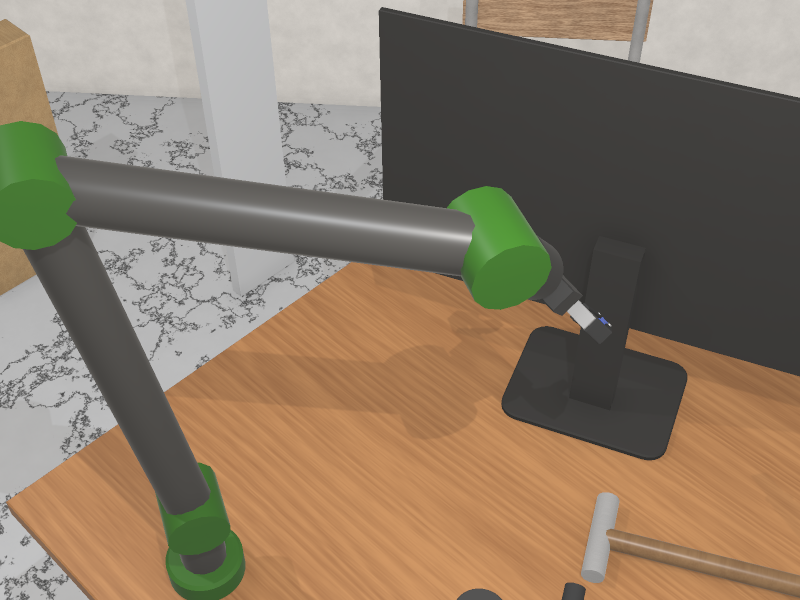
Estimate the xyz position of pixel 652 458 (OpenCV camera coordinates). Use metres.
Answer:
(0.318, 0.200, 1.405)

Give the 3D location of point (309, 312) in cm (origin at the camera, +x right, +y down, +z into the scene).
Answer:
(-12.9, 1.8, 159.2)

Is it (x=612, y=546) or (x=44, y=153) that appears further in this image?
(x=612, y=546)

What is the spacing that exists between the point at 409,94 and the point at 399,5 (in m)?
2.059

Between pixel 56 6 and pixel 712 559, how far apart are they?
2733 millimetres

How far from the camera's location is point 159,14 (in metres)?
3.314

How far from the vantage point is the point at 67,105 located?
3503 millimetres

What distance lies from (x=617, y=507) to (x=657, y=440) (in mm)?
125

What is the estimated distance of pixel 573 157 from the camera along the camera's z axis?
122.8 centimetres

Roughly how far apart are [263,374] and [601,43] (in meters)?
2.086

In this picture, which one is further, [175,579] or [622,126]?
[175,579]

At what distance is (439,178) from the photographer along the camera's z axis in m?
1.327

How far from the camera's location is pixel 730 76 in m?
3.296

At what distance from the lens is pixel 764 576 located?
4.162ft

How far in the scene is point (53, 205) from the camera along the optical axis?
831 mm

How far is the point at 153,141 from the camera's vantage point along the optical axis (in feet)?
11.069
